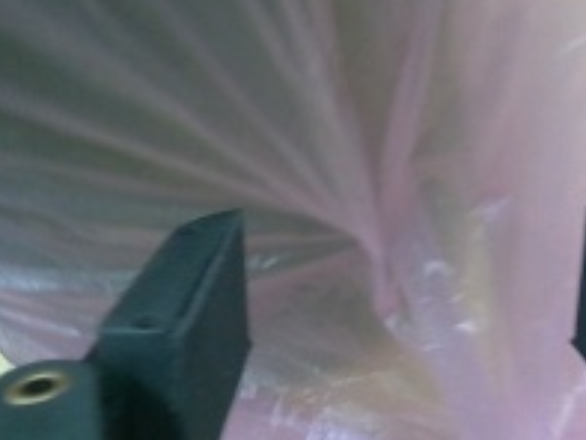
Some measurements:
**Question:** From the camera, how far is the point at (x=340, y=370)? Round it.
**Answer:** 20 centimetres

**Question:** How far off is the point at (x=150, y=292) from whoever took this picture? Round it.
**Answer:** 8 centimetres

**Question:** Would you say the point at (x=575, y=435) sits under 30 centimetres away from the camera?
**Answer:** yep

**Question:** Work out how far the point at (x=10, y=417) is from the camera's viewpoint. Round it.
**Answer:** 6 centimetres

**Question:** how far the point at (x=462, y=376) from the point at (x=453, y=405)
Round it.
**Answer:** 1 centimetre

